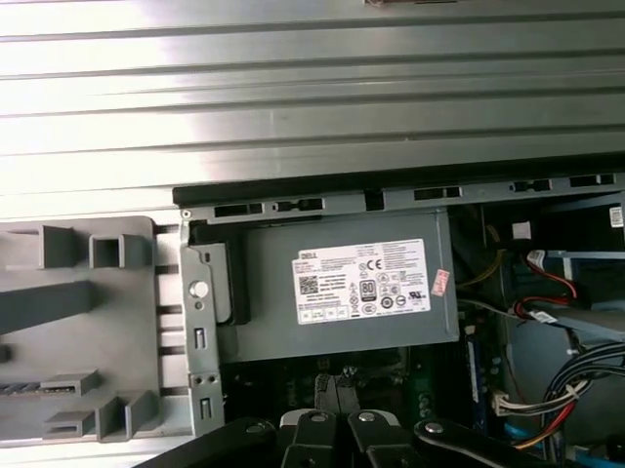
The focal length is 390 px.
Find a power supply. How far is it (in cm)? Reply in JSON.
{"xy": [342, 293], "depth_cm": 22.5}
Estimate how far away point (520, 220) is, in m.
0.23
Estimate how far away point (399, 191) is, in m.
0.22
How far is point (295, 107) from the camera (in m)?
0.39
